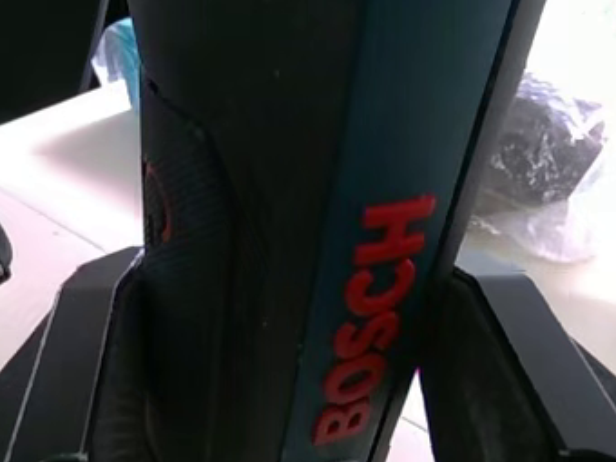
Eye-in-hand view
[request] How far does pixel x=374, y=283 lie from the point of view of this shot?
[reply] 7 centimeters
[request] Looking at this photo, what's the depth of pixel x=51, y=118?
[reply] 77 centimeters
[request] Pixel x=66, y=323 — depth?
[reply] 7 centimeters
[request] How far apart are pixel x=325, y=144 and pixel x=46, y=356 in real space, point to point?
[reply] 3 centimeters
